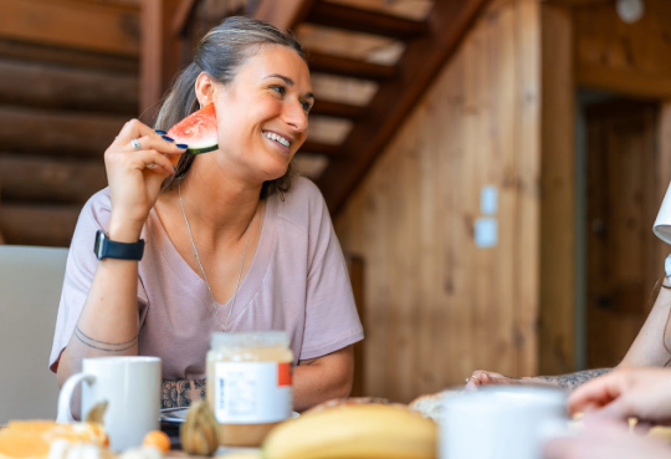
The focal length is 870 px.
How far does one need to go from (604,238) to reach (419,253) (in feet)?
4.42

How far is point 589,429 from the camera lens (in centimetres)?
58

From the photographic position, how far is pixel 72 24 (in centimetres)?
626

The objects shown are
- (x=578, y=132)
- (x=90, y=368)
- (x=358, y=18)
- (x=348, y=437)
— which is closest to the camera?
(x=348, y=437)

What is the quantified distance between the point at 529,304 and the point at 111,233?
3238mm

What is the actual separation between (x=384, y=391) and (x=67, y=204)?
260 cm

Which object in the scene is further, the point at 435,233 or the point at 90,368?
the point at 435,233

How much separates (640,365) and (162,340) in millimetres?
945

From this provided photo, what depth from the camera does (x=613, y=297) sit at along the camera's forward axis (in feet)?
18.4

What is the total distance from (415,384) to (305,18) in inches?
89.5

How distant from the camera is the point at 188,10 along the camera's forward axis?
15.1 ft

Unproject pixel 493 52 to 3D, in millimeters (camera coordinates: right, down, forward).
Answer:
(874, -973, 4802)

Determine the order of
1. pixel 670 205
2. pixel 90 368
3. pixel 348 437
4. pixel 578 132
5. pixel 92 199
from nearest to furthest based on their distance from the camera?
pixel 348 437, pixel 90 368, pixel 670 205, pixel 92 199, pixel 578 132

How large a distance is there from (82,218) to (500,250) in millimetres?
3238

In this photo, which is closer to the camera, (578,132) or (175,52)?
(175,52)

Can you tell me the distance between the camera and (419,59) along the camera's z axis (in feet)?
16.7

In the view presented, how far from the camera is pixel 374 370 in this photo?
5636 millimetres

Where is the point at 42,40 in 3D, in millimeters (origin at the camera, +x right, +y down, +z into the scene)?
(-1984, -1282, 6160)

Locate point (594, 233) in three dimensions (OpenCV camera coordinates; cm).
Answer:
(175, 2, 582)

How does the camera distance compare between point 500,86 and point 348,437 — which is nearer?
point 348,437

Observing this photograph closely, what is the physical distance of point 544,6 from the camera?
4534 millimetres

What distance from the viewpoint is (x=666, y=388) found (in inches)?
33.9

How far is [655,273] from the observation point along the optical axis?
17.5 feet
